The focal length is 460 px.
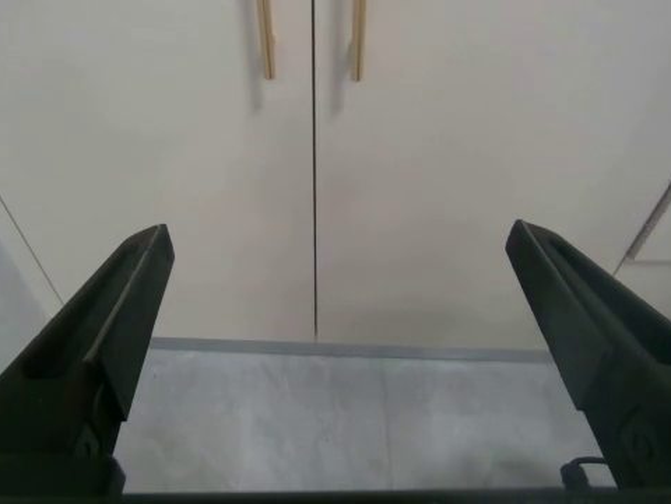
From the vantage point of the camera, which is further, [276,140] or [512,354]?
[512,354]

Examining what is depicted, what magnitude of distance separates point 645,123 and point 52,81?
1.901ft

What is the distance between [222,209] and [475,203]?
29.1 centimetres

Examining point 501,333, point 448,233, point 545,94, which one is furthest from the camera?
point 501,333

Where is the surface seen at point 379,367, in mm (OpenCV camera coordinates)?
(75, 203, 802)

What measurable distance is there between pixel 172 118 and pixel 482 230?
0.370m

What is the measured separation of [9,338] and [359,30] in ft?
1.929

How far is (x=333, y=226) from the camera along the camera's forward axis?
1.800 ft

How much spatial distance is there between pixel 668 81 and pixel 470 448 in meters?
0.546

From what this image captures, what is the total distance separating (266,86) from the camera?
430 millimetres

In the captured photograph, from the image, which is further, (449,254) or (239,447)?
(239,447)

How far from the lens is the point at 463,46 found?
0.405 m

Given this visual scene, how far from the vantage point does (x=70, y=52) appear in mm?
408

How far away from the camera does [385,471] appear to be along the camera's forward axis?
680 mm

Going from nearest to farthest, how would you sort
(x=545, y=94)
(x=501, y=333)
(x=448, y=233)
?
(x=545, y=94)
(x=448, y=233)
(x=501, y=333)

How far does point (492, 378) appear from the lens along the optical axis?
0.795 meters

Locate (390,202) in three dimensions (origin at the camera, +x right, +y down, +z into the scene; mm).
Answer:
(61, -56, 523)

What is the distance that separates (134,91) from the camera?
434 mm

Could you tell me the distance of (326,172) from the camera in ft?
1.629

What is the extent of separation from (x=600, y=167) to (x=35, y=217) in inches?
25.73

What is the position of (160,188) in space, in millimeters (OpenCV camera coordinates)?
(-202, -73, 511)

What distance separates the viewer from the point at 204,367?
2.570 ft

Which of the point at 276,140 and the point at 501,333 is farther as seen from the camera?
the point at 501,333
